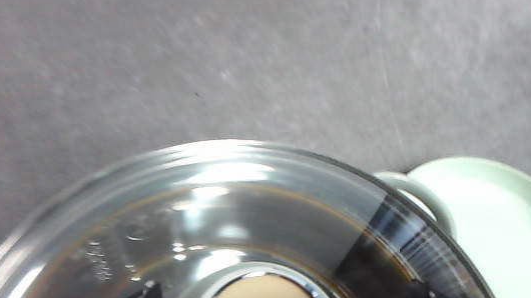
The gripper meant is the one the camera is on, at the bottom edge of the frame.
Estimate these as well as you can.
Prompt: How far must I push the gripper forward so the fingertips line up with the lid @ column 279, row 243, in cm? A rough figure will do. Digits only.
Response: 13

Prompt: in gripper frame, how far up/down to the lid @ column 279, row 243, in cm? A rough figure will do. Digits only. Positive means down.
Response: 5

